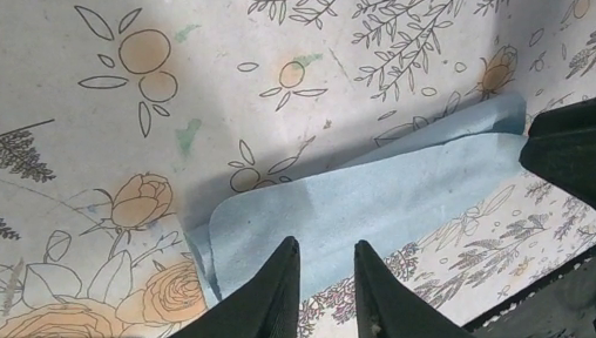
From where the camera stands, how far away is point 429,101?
18.5 centimetres

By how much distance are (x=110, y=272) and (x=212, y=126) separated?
55 mm

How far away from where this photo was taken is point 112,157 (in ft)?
0.460

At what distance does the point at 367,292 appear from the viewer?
104 mm

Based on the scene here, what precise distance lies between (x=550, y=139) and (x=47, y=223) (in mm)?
164

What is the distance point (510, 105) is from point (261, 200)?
10.9 centimetres

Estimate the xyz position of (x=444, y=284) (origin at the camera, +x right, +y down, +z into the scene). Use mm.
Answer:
(74, 58, 248)

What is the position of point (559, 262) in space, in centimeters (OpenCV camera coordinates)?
(16.1, 5.8, 29.7)

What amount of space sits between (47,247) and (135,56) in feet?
0.192

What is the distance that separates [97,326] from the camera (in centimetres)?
16.4

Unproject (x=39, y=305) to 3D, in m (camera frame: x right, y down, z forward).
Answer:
(-0.075, 0.040, 0.151)

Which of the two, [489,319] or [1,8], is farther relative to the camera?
[489,319]

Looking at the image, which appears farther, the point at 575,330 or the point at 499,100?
the point at 575,330

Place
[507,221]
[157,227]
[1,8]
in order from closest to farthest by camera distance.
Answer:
[1,8]
[157,227]
[507,221]

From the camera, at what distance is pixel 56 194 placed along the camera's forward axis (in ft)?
0.452

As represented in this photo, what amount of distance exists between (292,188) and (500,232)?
0.137 m

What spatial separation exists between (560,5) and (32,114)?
188mm

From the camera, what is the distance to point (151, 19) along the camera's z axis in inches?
5.06

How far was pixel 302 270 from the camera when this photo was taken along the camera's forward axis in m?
0.183

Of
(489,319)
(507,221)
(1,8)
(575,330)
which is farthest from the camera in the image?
(575,330)

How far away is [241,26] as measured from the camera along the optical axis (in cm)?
13.9

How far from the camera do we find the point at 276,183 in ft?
0.557

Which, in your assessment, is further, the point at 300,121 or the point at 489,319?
the point at 489,319
